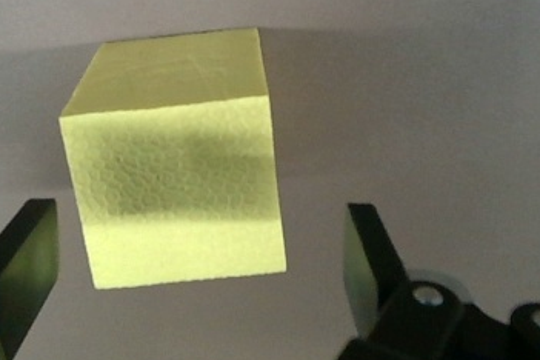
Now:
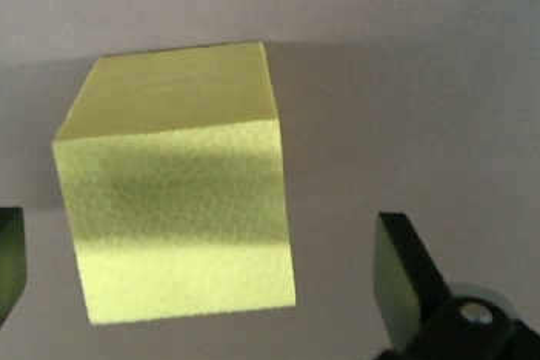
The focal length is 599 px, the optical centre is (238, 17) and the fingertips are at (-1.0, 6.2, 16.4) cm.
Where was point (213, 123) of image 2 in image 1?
[208, 101]
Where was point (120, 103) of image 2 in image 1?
[122, 84]
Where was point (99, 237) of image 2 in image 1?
[102, 207]
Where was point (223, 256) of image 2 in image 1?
[218, 225]
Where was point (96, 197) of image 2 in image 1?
[99, 169]
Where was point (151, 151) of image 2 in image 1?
[150, 126]
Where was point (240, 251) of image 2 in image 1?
[234, 221]
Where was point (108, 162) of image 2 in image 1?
[110, 136]
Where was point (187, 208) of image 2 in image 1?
[184, 179]
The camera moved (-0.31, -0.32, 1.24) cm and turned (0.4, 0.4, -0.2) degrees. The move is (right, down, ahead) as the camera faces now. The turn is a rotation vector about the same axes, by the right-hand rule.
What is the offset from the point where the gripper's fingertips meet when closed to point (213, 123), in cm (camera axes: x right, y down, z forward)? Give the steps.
Match in image 1: (208, 101)
Lens distortion: small
Without the rotation = (208, 101) rotated by (-0.4, -0.4, 0.2) degrees = (203, 105)
Parallax in y = 105 - 123 = -18 px
Pixels from centre = 105 - 17 = 88 px
Depth = (focal length * move down - pixels from centre * move ahead) / parallax = (599 * (-0.32) - 88 * 1.24) / (-18) = (-191.68 - 109.12) / (-18) = -300.8 / (-18) = 16.7 cm
Right of the camera = (x - centre x) * depth / focal length = (213 - 238) * 16.7 / 599 = -0.7 cm
Down from the camera = (y - centre y) * depth / focal length = (123 - 17) * 16.7 / 599 = 3.0 cm
From the fingertips = (right, down, depth) - fingertips = (-0.7, 3.0, 16.7) - (-1.0, 6.2, 16.4) = (0.3, -3.2, 0.3) cm
Between the fingers? no
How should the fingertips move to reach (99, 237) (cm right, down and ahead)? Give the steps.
Match in image 1: (102, 207)
Lens distortion: small
Without the rotation = (102, 207) rotated by (-0.4, -0.4, 0.2) degrees = (97, 211)
Parallax in y = 211 - 237 = -26 px
Pixels from centre = 211 - 17 = 194 px
Depth = (focal length * move down - pixels from centre * move ahead) / parallax = (599 * (-0.32) - 194 * 1.24) / (-26) = (-191.68 - 240.56) / (-26) = -432.24 / (-26) = 16.6 cm
Right of the camera = (x - centre x) * depth / focal length = (99 - 238) * 16.6 / 599 = -3.9 cm
Down from the camera = (y - centre y) * depth / focal length = (237 - 17) * 16.6 / 599 = 6.1 cm
From the fingertips = (right, down, depth) - fingertips = (-3.9, 6.1, 16.6) - (-1.0, 6.2, 16.4) = (-2.9, -0.1, 0.2) cm
Between the fingers? maybe
